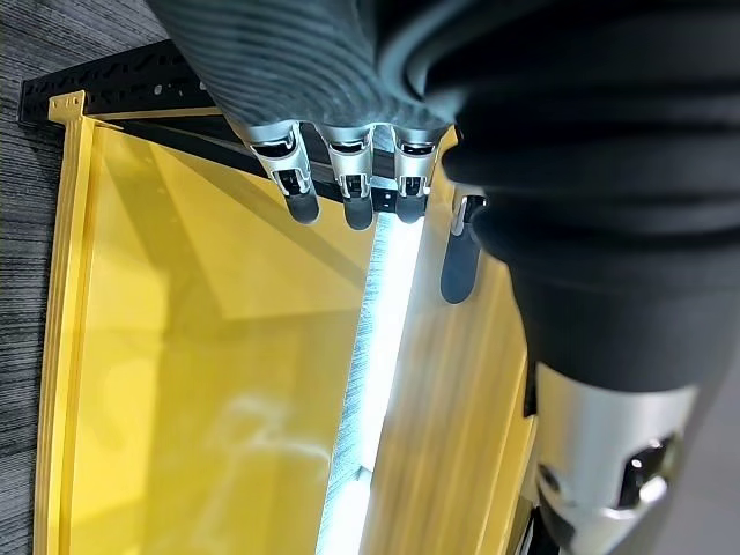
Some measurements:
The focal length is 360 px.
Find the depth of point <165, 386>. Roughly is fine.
320 millimeters
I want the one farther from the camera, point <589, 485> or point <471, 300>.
Point <471, 300>
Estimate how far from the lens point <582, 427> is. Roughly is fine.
62 millimeters
